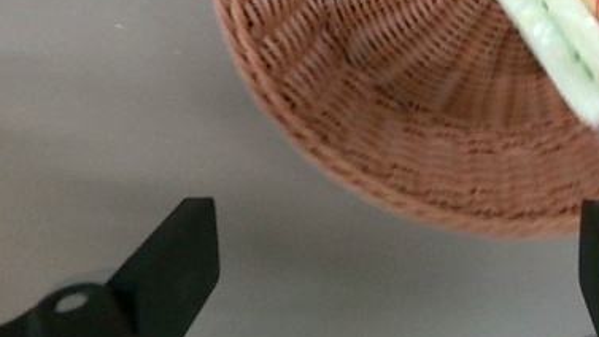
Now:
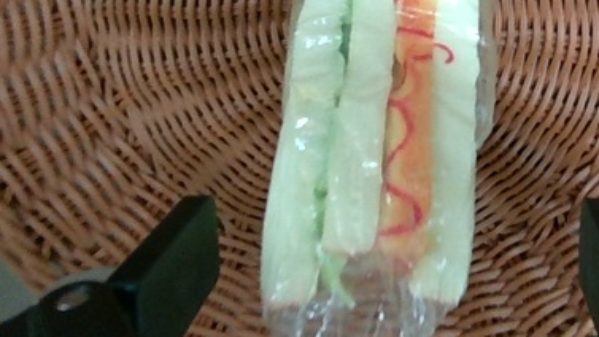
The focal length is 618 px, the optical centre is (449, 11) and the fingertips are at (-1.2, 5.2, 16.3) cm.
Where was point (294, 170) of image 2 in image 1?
[553, 55]
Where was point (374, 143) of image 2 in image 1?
[583, 12]
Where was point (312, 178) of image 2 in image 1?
[565, 52]
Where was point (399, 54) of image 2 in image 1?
out of view
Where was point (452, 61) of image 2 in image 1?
out of view
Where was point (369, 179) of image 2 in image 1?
[595, 31]
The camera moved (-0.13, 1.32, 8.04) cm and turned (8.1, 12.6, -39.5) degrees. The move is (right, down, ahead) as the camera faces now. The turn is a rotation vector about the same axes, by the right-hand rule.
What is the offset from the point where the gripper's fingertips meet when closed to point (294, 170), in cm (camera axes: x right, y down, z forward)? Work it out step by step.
Same point in image 1: (553, 55)
Lens distortion: small
Corrected for the turn = (553, 55) rotated by (-8.1, -12.6, 39.5) degrees = (345, 149)
Parallax in x = 345 - 294 = 51 px
Pixels from centre = 345 - 449 = -104 px
Depth = (focal length × move right - pixels from centre × move ahead) / parallax = (618 × (-0.13) - (-104) × 8.04) / 51 = (-80.34 - (-836.16)) / 51 = 755.82 / 51 = 14.8 cm
Right of the camera = (x - centre x) × depth / focal length = (294 - 449) × 14.8 / 618 = -3.7 cm
Down from the camera = (y - centre y) × depth / focal length = (170 - 11) × 14.8 / 618 = 3.8 cm
From the fingertips = (right, down, depth) - fingertips = (-3.7, 3.8, 14.8) - (-1.2, 5.2, 16.3) = (-2.5, -1.4, -1.5) cm
Between the fingers? maybe
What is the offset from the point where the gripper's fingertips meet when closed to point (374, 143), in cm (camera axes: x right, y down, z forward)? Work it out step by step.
Same point in image 1: (583, 12)
Lens distortion: small
Corrected for the turn = (583, 12) rotated by (-8.1, -12.6, 39.5) degrees = (396, 133)
Parallax in x = 396 - 374 = 22 px
Pixels from centre = 396 - 449 = -53 px
Depth = (focal length × move right - pixels from centre × move ahead) / parallax = (618 × (-0.13) - (-53) × 8.04) / 22 = (-80.34 - (-426.12)) / 22 = 345.78 / 22 = 15.7 cm
Right of the camera = (x - centre x) × depth / focal length = (374 - 449) × 15.7 / 618 = -1.9 cm
Down from the camera = (y - centre y) × depth / focal length = (143 - 11) × 15.7 / 618 = 3.4 cm
From the fingertips = (right, down, depth) - fingertips = (-1.9, 3.4, 15.7) - (-1.2, 5.2, 16.3) = (-0.7, -1.8, -0.6) cm
Between the fingers? no
